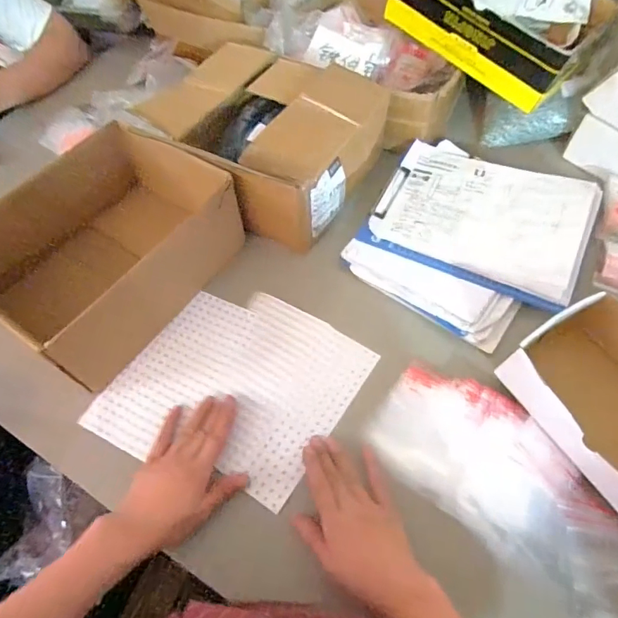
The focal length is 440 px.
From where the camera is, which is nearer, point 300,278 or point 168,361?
point 168,361

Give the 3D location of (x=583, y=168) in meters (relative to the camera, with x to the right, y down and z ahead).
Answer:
(0.459, -0.235, 0.742)

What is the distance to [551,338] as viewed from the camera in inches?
24.63

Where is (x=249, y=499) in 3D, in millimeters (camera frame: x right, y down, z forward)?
(-65, 209, 487)

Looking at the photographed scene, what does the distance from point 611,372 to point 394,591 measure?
0.401m

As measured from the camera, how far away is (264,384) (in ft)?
1.867

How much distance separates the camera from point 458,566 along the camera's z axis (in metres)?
0.480

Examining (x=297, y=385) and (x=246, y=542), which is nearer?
(x=246, y=542)

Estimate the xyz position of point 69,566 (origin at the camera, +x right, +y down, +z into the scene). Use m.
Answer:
(-0.213, 0.229, 0.394)

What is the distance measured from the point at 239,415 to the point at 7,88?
0.795 meters

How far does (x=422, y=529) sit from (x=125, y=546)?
0.314m

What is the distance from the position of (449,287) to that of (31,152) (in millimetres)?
852

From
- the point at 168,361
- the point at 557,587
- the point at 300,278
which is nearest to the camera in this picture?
the point at 557,587

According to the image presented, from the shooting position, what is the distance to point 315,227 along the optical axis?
25.69 inches

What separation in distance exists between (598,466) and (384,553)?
23.2 centimetres

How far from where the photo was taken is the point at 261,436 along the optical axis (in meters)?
0.533

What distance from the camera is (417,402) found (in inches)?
21.34

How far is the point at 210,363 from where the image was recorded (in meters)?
0.584

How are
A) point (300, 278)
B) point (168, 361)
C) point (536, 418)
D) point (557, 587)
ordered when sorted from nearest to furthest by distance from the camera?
point (557, 587), point (536, 418), point (168, 361), point (300, 278)

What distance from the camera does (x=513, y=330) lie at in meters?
0.594

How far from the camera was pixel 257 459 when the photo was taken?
520mm

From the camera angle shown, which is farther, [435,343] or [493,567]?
[435,343]

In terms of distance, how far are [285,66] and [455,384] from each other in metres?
0.567
